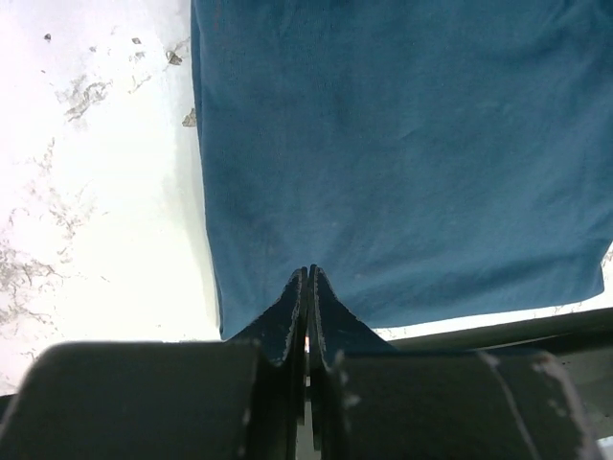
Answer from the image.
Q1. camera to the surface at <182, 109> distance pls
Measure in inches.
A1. 6.3 inches

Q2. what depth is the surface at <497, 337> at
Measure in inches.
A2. 10.6 inches

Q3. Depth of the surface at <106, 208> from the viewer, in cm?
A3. 16.9 centimetres

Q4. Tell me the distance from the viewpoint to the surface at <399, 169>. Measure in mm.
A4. 185 millimetres

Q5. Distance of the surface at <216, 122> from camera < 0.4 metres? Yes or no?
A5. Yes

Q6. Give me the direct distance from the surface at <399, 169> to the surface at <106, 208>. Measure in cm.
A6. 13.8 centimetres

